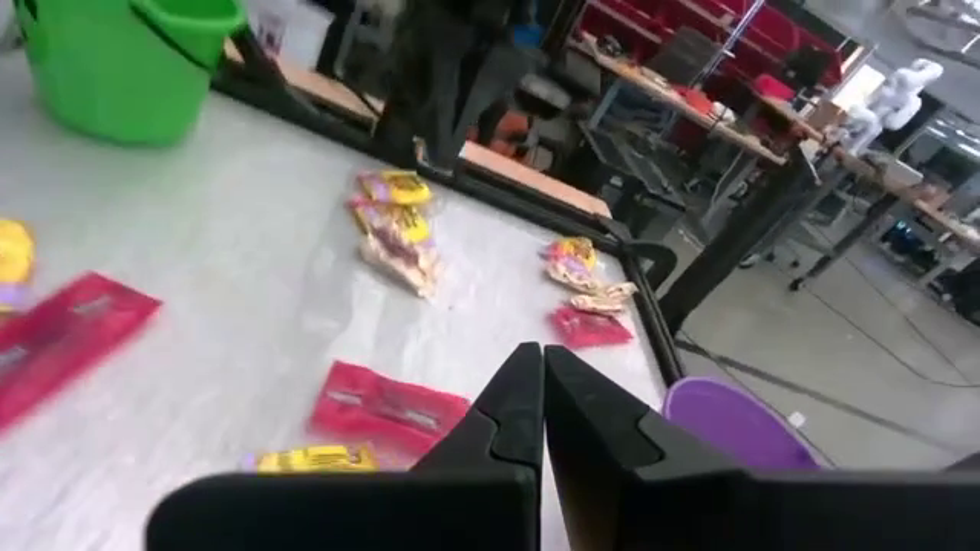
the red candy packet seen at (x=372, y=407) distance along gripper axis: 208 mm
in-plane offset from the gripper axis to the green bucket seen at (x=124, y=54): Left by 287 mm, then up by 85 mm
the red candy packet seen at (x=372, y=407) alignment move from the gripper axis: Left by 98 mm, then down by 157 mm
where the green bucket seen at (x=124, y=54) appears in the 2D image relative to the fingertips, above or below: Above
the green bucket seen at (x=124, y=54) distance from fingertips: 430 mm
